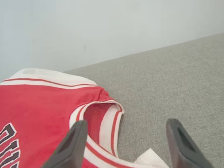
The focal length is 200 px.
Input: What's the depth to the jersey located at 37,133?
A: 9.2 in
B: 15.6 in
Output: A
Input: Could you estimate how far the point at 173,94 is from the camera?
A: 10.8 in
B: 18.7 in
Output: A
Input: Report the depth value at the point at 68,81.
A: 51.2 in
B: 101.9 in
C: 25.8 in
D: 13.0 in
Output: D
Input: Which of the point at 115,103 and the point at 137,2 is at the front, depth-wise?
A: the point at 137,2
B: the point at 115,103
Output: B
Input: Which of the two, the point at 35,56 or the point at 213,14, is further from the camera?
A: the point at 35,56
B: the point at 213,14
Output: A
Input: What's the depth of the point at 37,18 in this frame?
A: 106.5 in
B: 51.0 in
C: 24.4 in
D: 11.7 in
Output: C
